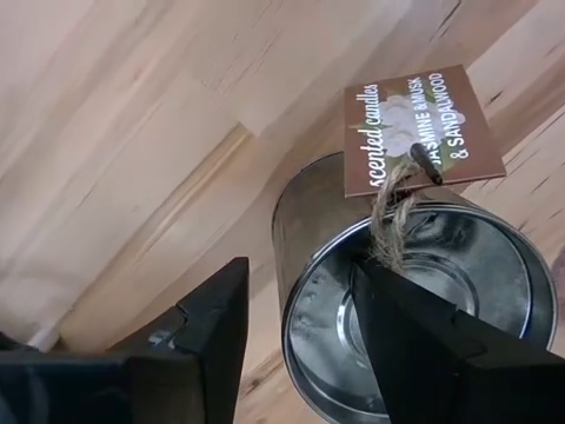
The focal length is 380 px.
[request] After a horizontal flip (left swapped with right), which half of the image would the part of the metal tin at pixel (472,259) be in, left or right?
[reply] Left.
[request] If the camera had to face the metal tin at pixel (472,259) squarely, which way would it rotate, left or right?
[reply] Right.
